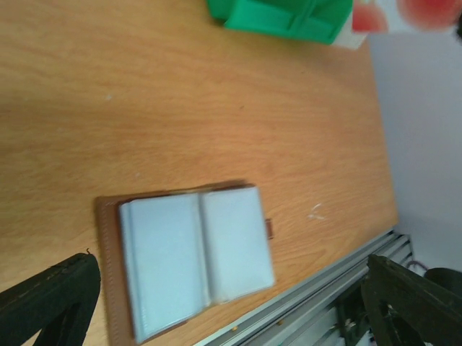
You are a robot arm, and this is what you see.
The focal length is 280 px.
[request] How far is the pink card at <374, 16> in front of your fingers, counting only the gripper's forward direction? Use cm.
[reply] 17.4 cm ahead.
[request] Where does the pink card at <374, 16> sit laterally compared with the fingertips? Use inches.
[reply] Maybe 4.2 in to the right.
